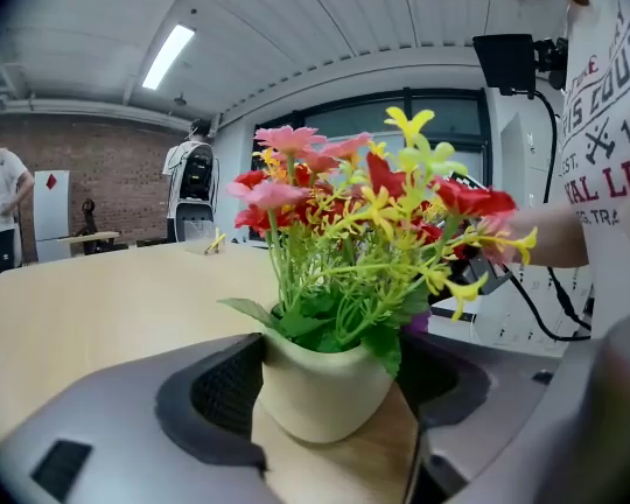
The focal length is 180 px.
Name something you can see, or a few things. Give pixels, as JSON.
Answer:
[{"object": "flower pot", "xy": [317, 400]}]

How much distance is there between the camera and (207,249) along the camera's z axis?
1.870ft

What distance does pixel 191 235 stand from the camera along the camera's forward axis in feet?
1.85

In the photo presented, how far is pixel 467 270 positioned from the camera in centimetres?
15.0

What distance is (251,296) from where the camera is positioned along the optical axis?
33.2 cm

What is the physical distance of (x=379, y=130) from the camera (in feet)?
6.50

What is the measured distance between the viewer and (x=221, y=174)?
10.627 ft

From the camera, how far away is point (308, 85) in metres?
1.88
